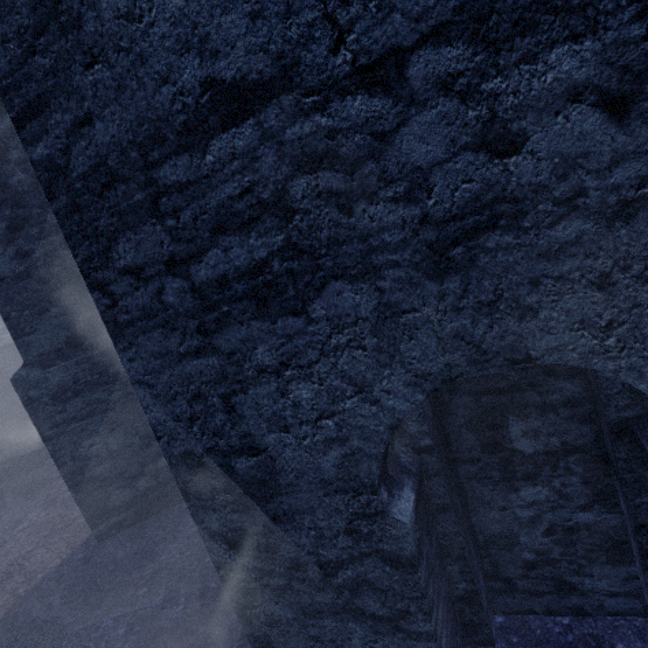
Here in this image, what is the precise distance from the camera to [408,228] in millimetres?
1569

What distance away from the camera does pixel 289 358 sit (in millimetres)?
1869

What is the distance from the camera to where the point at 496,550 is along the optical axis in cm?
266

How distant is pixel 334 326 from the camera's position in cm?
176

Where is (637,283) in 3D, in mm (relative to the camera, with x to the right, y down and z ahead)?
(1004, -127, 1392)

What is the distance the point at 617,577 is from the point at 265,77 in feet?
10.3

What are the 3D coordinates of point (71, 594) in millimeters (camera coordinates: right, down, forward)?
(-2659, 2854, 4571)

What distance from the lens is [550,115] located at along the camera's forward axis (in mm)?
1346

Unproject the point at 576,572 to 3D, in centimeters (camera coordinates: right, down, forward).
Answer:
(150, 147, 254)

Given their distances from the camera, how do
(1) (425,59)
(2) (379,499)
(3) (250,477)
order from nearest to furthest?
(1) (425,59)
(2) (379,499)
(3) (250,477)

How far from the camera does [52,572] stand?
16.8ft

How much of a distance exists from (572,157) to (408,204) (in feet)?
1.69

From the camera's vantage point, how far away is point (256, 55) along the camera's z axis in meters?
1.57

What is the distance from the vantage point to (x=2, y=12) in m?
1.84

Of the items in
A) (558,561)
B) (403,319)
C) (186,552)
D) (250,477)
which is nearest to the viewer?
(403,319)

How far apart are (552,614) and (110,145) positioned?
354cm

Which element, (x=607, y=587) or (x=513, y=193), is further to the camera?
(x=607, y=587)

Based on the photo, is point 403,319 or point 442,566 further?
point 442,566

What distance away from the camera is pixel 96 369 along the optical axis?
17.3 ft

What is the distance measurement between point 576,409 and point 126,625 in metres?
4.11

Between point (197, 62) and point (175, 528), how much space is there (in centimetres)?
507

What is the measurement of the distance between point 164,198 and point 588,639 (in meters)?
3.27

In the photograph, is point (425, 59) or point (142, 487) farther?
point (142, 487)
